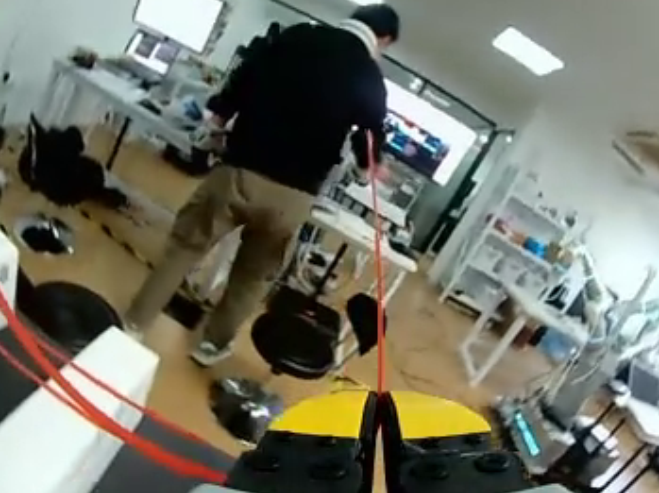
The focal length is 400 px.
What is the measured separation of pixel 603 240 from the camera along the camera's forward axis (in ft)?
13.55

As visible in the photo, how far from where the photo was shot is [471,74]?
14.823ft

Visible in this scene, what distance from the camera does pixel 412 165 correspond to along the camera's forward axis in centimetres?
211.3

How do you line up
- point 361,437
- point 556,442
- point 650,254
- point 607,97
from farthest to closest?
point 650,254
point 607,97
point 556,442
point 361,437

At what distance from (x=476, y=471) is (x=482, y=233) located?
14.657 feet

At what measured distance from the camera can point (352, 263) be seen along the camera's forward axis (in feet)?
12.66

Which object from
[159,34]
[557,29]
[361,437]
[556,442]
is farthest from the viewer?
[557,29]

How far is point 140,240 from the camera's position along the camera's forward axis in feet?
7.30

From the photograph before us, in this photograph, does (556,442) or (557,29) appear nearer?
(556,442)

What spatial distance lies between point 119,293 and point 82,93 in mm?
1539

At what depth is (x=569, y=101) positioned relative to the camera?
10.846 feet

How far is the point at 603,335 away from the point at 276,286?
2.18m

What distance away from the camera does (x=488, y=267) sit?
4294 mm

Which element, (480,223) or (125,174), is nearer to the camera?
(125,174)

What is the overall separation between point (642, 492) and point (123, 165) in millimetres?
5154

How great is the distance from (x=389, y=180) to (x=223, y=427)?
1558mm

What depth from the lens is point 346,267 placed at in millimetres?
3748

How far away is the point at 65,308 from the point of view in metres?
0.92

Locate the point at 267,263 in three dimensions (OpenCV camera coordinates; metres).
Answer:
(-0.231, 0.064, 1.463)

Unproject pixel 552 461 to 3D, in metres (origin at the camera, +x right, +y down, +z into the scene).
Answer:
(1.255, 1.310, 1.831)

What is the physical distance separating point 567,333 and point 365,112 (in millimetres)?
2362

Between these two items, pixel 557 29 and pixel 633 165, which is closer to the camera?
pixel 557 29

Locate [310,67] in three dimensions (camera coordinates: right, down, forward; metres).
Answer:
(-0.072, -0.568, 1.180)
